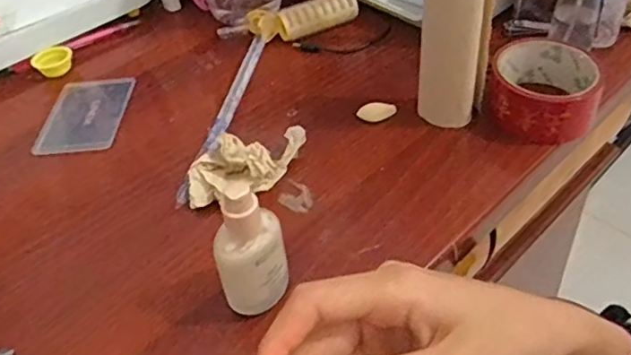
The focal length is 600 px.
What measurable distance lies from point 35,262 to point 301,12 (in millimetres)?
333

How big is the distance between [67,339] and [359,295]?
0.237m

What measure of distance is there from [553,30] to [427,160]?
222mm

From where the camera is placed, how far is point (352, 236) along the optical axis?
1.427 ft

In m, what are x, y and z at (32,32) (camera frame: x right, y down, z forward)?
(-0.297, -0.153, 0.636)

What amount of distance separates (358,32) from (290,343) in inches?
17.29

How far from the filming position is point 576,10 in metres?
0.535

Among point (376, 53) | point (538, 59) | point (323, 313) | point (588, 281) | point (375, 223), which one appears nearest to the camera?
point (323, 313)

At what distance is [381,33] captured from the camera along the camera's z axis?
2.049ft

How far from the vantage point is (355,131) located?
1.685ft

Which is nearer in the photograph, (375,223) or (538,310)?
(538,310)

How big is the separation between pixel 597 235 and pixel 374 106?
3.213ft

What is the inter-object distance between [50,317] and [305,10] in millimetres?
365

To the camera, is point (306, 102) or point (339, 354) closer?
point (339, 354)

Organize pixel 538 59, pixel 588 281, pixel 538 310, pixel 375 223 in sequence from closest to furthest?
pixel 538 310 → pixel 375 223 → pixel 538 59 → pixel 588 281

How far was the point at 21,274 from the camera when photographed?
45.1 cm

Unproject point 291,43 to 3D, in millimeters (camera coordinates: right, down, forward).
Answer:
(-24, -138, 608)

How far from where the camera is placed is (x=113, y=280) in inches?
17.07

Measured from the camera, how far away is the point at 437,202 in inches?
18.16

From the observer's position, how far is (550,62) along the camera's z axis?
1.686 feet

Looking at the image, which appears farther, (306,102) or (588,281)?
(588,281)

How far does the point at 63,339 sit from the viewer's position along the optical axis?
40.2 centimetres

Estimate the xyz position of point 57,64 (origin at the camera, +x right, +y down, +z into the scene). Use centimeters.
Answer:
(-25.9, -11.4, 60.9)
